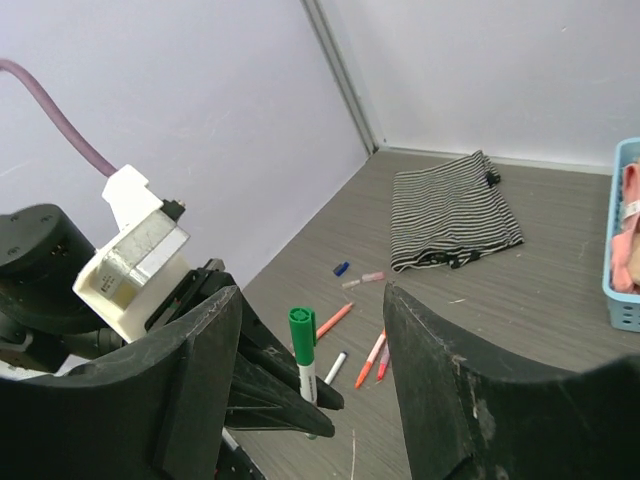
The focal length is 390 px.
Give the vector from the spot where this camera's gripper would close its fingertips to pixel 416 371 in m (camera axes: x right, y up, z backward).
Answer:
(0.028, -0.015, 0.049)

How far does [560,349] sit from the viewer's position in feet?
1.615

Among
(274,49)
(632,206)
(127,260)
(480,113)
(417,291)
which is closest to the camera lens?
(127,260)

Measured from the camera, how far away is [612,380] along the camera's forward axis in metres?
0.038

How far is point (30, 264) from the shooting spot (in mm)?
221

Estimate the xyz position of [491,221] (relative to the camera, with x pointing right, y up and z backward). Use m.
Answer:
(0.305, 0.040, -0.676)

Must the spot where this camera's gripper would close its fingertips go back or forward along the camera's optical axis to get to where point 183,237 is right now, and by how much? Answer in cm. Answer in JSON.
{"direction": "forward", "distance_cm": 5.6}

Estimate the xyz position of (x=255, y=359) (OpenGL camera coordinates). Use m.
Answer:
(-0.038, -0.074, -0.254)

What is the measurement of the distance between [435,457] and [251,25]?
34.13 inches

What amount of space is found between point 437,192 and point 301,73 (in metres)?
0.407

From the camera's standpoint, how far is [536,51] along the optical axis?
62.1 cm

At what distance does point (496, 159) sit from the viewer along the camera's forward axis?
796 mm

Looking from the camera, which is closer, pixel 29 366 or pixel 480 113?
pixel 29 366

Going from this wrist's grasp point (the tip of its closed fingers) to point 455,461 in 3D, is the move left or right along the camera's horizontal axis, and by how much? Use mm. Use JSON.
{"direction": "right", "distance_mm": 29}

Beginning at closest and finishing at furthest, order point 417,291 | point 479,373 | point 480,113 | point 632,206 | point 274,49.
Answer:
point 479,373
point 632,206
point 417,291
point 480,113
point 274,49

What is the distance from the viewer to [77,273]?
0.788ft

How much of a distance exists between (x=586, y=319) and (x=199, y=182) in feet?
2.291

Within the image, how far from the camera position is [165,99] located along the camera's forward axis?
72.4 cm

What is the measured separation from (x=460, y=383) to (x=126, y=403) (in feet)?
0.185

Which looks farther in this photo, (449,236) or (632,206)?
(449,236)

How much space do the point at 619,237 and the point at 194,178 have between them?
2.310ft

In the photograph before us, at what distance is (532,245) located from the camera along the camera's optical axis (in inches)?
24.31

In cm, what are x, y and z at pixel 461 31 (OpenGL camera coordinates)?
(25.7, 37.3, -68.1)

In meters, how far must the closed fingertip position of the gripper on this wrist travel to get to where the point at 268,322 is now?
0.627

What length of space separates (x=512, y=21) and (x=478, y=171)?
26.1 centimetres

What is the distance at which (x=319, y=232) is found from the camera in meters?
0.885

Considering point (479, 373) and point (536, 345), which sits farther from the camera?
point (536, 345)
